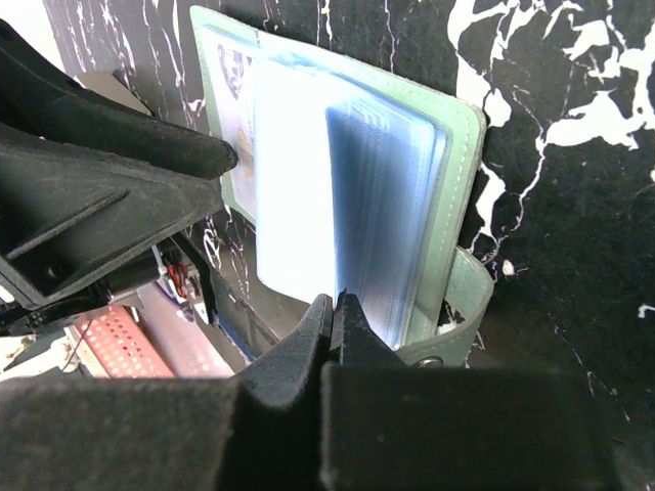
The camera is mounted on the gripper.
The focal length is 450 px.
1. When you look at this photo, can you tell me which of the two, the point at (287, 135) or the point at (538, 266), is positioned farther away from the camera that took it?
The point at (287, 135)
2. How far is the point at (270, 190) from where the picture was taken? A rough figure will do.
Roughly 7 inches
3. Work out how far the point at (358, 330) is from the camera's viewpoint. A rough figure will do.
Roughly 4 inches
4. How far back from the lens is the point at (345, 178)? A rough figure will do.
Roughly 6 inches
5. Could you estimate how far the point at (188, 65) is from the camera? A rough figure will do.
Roughly 10 inches
6. Please tell me the depth of the point at (213, 173) as seen from the camera. A rough figure will do.
Roughly 9 inches
7. What is the direct line distance between the point at (188, 65) and the point at (538, 266)? A rough figure will do.
Roughly 9 inches
